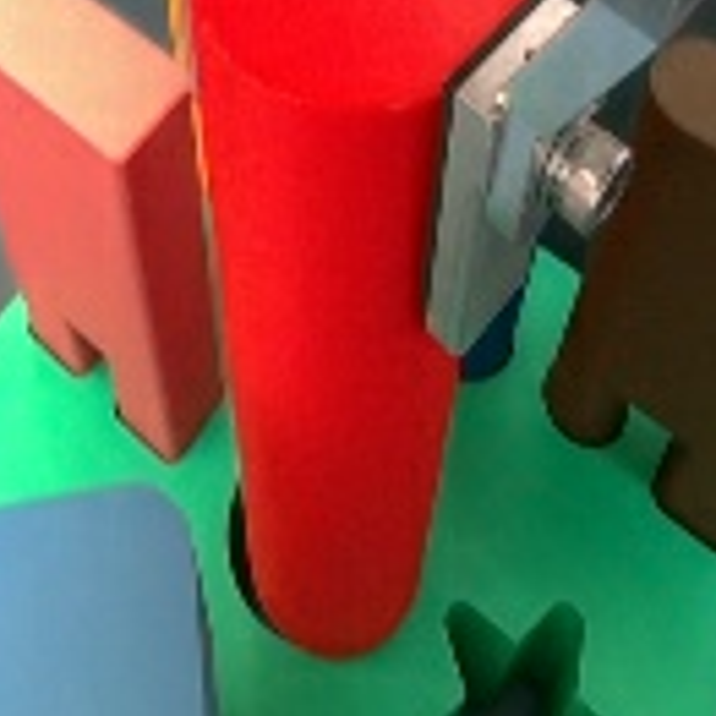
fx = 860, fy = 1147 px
Depth to point (177, 587), please.
a) 33.7 centimetres
b) 21.2 centimetres
c) 53.3 centimetres
d) 13.4 centimetres
d
Please report the distance between the lens and point (467, 325).
a) 13.4 centimetres
b) 117.3 centimetres
c) 27.6 centimetres
d) 56.9 centimetres
a
What is the distance between the camera and point (199, 707)?
a) 12.7 centimetres
b) 8.0 centimetres
c) 5.0 centimetres
a
Guess how far point (516, 194) is from the lens.
a) 11.2 centimetres
b) 5.1 centimetres
a
Would you say point (549, 379) is behind point (210, 84), depth-wise, from the camera's view?
a) No
b) Yes
b
What is the depth value of point (363, 128)?
a) 18.4 centimetres
b) 11.2 centimetres
b
